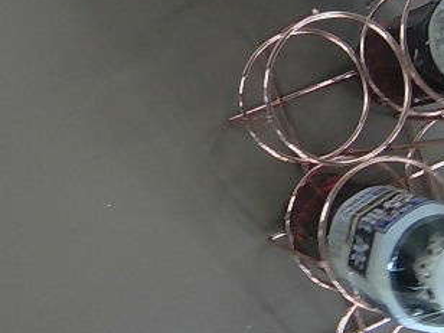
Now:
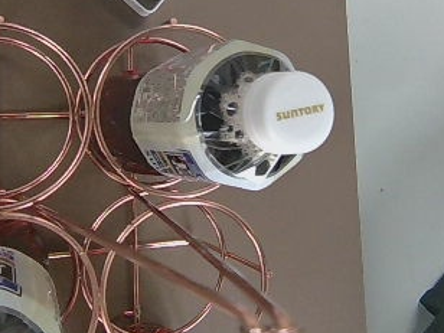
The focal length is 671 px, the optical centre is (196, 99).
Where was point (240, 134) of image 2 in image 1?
out of view
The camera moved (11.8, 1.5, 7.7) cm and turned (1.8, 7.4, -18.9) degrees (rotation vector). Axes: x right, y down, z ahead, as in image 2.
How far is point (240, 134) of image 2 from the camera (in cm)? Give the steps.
Match in image 1: out of view, so can't triangulate
Depth by eye ≈ 26.4 cm
